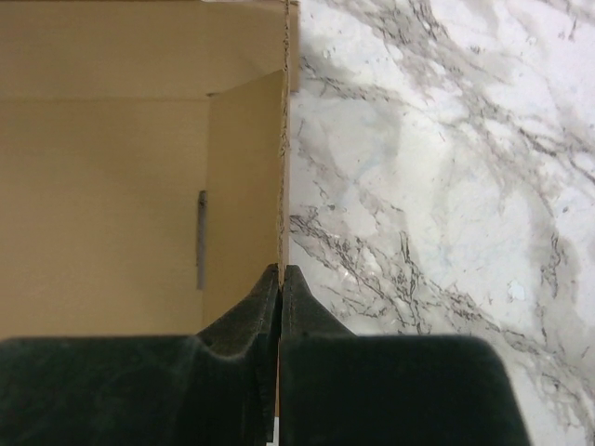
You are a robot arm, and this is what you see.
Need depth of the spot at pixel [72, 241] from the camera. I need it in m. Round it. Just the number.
0.23
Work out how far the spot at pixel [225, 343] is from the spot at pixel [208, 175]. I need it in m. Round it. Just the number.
0.18
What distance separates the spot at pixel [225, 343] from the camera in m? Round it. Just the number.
0.07
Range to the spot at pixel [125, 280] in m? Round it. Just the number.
0.23
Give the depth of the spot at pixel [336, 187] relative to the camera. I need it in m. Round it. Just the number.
0.24
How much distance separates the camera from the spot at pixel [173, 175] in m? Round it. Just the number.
0.23
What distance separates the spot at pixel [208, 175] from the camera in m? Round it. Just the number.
0.23
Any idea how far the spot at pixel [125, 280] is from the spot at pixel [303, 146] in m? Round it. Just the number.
0.14
